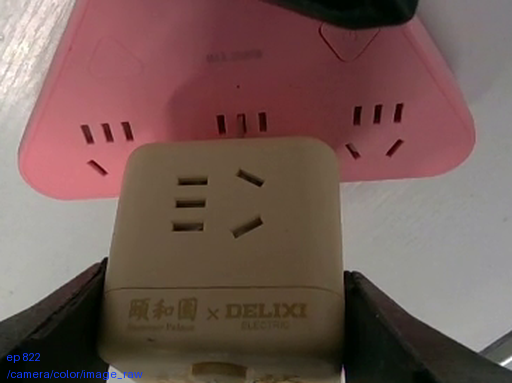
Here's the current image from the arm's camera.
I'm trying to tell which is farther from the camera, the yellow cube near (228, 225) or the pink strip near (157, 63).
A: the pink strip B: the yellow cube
A
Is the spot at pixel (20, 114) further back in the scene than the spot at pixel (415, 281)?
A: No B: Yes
A
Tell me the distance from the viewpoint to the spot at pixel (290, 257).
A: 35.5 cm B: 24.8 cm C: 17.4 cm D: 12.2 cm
D
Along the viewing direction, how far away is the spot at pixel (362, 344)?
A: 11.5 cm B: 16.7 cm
A
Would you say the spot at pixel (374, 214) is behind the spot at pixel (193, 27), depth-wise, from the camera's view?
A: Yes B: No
A
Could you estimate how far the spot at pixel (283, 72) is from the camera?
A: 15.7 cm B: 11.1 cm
A
